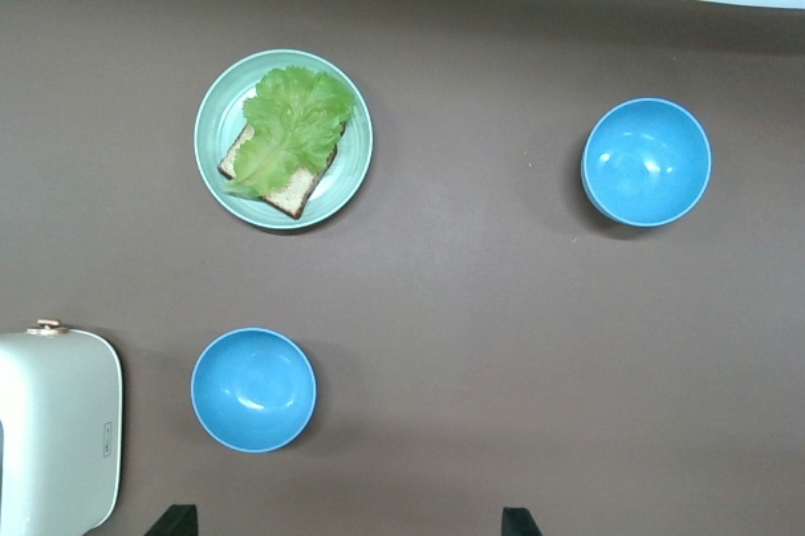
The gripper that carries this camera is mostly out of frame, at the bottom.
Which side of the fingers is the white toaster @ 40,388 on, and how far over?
304mm to the left
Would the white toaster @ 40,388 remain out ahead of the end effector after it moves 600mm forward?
No
